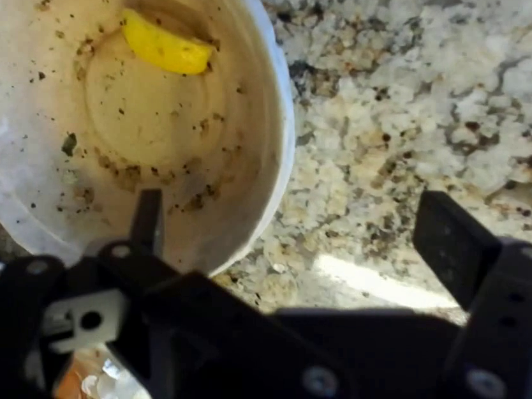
Judging from the image, how far is the curved yellow wedge located at (166, 48) from the top bowl located at (144, 112)? Reply in plain English. -> Measured in 3D, the distance from the curved yellow wedge to the top bowl is 52 mm.
How long is the curved yellow wedge from one end to the other? Reply in plain English. -> The length of the curved yellow wedge is about 54 mm.
How wide should I open the fingers to get around the curved yellow wedge? Reply in plain English. -> In reality, the curved yellow wedge is 22 mm wide.
What's the distance to the top bowl from the camera position? Reply in plain English. -> The top bowl appears at a camera distance of 293 mm.
